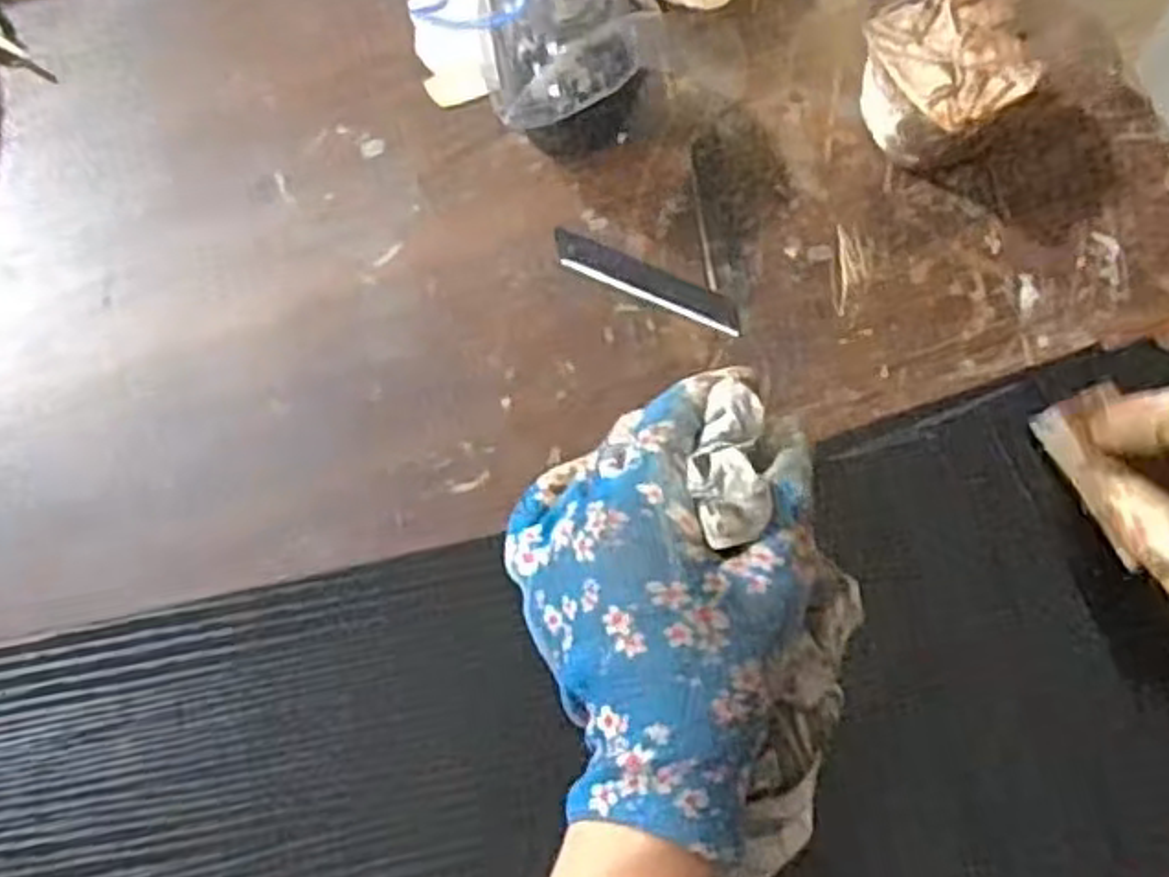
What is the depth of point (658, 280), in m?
0.533
